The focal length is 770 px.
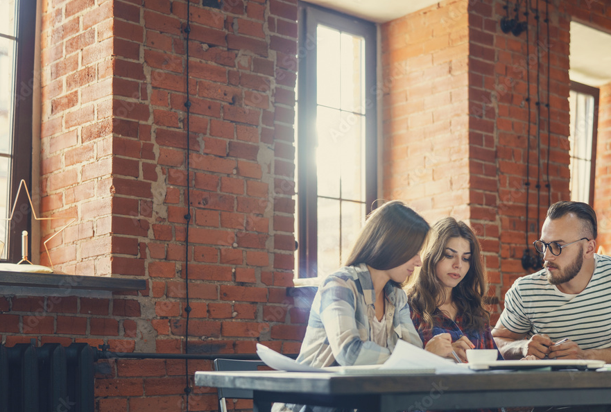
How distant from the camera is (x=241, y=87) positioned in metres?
3.15

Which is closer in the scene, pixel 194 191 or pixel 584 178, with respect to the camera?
pixel 194 191

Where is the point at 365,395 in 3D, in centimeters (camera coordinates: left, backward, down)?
(-11, -142, 35)

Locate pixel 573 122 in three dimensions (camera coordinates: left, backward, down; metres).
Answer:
(-1.81, -5.20, -0.57)

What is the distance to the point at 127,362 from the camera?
277cm

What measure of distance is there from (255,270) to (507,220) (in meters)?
1.56

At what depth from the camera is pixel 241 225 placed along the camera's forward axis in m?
3.09

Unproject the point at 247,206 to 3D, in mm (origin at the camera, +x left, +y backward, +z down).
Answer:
(231, -3121, 1)

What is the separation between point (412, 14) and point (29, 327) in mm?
2644

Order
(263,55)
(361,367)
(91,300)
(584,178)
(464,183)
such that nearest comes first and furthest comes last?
(361,367) → (91,300) → (263,55) → (464,183) → (584,178)

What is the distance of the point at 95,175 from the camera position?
2.86 m

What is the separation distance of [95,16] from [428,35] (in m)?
1.90

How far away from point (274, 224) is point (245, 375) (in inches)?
64.7

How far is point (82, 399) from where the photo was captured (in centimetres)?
256

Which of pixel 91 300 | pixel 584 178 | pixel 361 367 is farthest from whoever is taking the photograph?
pixel 584 178

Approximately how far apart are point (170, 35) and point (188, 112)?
299 mm

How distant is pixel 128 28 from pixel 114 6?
9 centimetres

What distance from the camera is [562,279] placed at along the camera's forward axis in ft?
8.88

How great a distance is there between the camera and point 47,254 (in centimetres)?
307

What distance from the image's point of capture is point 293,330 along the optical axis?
3.22 meters

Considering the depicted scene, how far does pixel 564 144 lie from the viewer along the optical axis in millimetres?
4361

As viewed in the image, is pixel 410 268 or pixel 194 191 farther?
pixel 194 191
